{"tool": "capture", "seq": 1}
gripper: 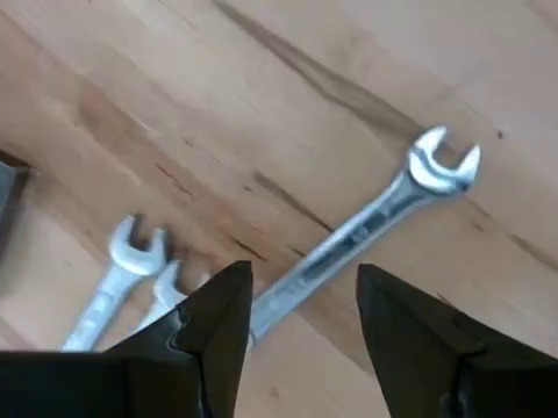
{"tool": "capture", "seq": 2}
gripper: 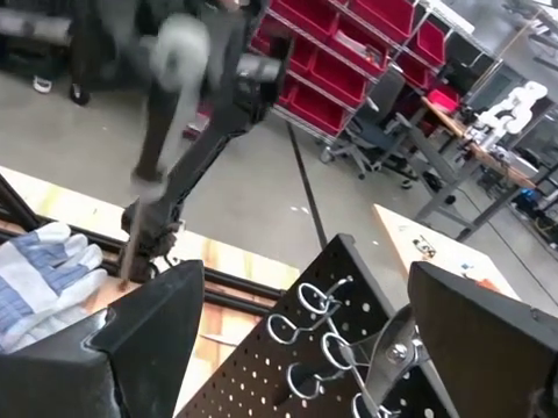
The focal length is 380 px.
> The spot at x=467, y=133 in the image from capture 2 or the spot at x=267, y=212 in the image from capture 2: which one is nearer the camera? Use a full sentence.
In the depth comparison of the spot at x=467, y=133 in the image from capture 2 and the spot at x=267, y=212 in the image from capture 2, the closer one is the spot at x=267, y=212 in the image from capture 2.
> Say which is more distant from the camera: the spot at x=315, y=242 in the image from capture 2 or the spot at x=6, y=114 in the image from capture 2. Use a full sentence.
Of the spot at x=315, y=242 in the image from capture 2 and the spot at x=6, y=114 in the image from capture 2, the one with the larger depth is the spot at x=315, y=242 in the image from capture 2.
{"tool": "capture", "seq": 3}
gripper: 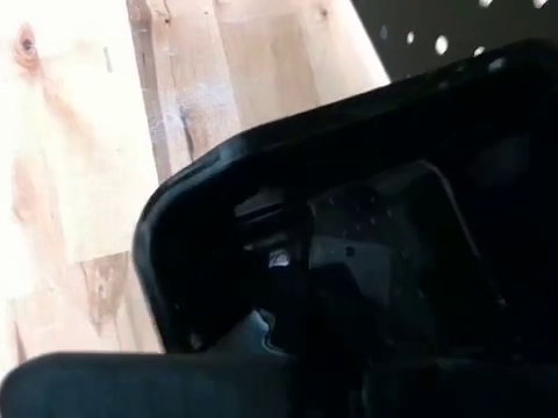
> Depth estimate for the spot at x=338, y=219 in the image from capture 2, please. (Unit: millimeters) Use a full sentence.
The spot at x=338, y=219 in the image from capture 2 appears at a camera distance of 3003 mm.
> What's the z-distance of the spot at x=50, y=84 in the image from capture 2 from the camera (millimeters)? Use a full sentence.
In camera coordinates, the spot at x=50, y=84 in the image from capture 2 has a depth of 2227 mm.
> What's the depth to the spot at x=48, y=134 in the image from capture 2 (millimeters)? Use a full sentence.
From the lens, the spot at x=48, y=134 in the image from capture 2 is about 1945 mm away.
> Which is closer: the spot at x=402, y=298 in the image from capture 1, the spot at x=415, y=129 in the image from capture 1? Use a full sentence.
Of the spot at x=415, y=129 in the image from capture 1 and the spot at x=402, y=298 in the image from capture 1, the one nearer the lens is the spot at x=402, y=298 in the image from capture 1.
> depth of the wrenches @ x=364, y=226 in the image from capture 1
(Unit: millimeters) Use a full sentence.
The estimated depth of the wrenches @ x=364, y=226 in the image from capture 1 from the camera is 131 mm.
